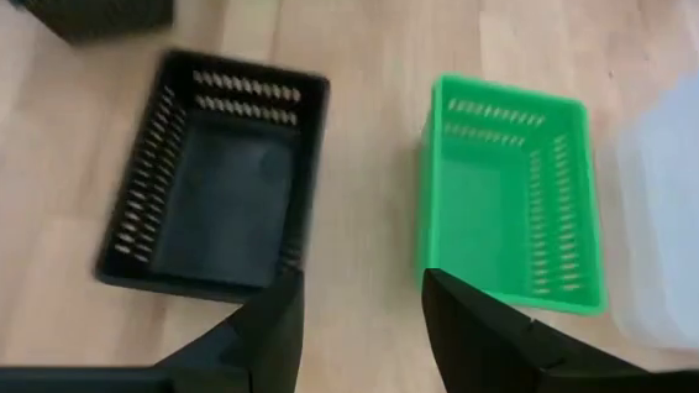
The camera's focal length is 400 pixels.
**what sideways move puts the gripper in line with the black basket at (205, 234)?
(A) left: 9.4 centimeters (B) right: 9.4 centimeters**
A

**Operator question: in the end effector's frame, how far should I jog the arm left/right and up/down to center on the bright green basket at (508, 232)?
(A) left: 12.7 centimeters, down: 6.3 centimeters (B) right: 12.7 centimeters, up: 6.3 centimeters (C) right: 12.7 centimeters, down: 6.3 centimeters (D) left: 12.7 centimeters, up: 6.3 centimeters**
C

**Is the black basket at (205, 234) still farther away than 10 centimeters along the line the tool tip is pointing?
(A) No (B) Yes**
B

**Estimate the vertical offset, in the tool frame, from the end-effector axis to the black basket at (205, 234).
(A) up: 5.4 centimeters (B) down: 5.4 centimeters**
B

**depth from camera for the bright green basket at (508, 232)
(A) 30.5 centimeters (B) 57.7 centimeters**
A

